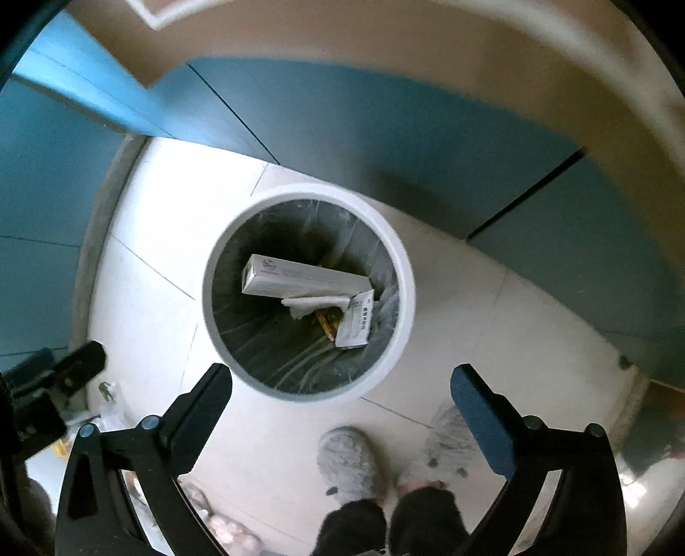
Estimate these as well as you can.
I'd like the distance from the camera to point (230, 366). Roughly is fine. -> Around 0.26 m.
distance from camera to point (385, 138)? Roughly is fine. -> Point (385, 138) sits about 0.21 m away.
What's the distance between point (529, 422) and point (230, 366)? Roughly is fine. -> Best guess: 0.27 m.
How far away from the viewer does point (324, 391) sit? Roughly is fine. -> Around 0.26 m.
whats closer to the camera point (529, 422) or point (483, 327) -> Point (529, 422), I think.
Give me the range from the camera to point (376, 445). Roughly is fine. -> Point (376, 445) sits about 0.47 m away.
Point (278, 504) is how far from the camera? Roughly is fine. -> 0.51 m from the camera.
